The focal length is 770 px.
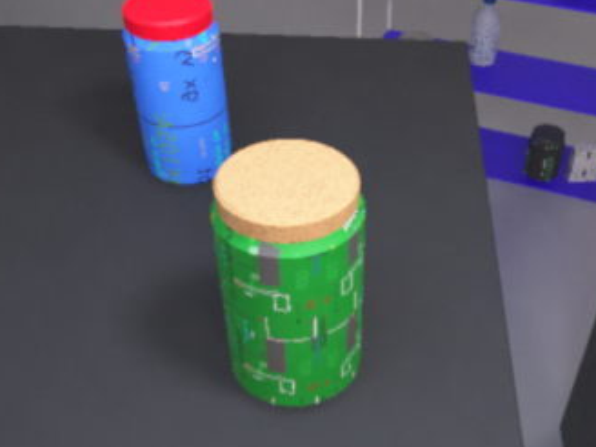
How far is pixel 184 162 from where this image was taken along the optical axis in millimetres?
642

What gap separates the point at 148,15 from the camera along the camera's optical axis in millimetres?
583

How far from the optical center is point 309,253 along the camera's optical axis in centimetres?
39.4

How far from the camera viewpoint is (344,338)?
44.8cm

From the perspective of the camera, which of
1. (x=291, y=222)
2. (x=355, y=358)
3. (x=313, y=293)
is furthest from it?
(x=355, y=358)

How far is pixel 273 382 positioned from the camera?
45.7 cm

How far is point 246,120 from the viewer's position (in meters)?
0.742

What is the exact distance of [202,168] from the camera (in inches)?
25.54

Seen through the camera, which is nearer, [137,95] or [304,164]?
[304,164]

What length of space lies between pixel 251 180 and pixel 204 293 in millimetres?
169

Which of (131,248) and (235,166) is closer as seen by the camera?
(235,166)

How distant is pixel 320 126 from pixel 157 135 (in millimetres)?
167

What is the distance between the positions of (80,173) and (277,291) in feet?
1.089

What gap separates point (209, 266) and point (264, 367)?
148 millimetres

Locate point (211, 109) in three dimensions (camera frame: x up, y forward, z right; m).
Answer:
(0.088, 0.625, -0.067)

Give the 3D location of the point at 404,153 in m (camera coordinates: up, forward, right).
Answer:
(0.062, 0.693, 0.095)

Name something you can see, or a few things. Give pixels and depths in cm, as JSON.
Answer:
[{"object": "jar", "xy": [291, 268], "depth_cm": 39.7}]

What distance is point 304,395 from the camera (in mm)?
461
